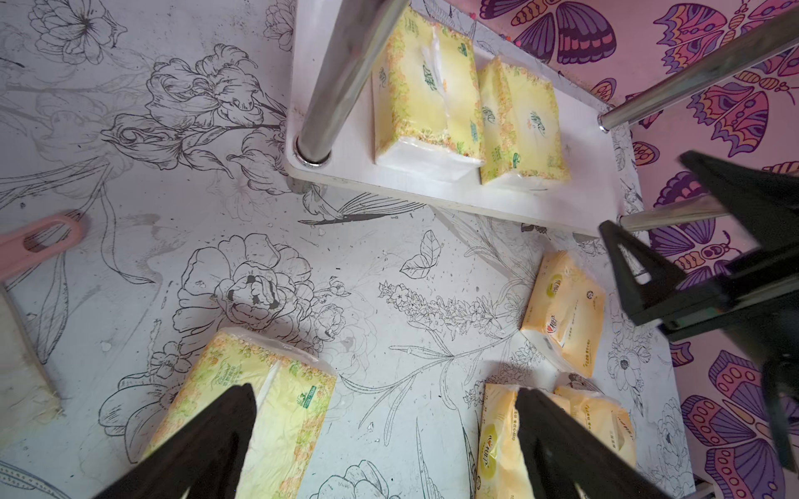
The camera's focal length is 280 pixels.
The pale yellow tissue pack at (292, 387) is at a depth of 0.203 metres.
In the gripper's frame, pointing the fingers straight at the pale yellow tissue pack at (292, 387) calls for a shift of 0.068 metres left and 0.090 metres down.
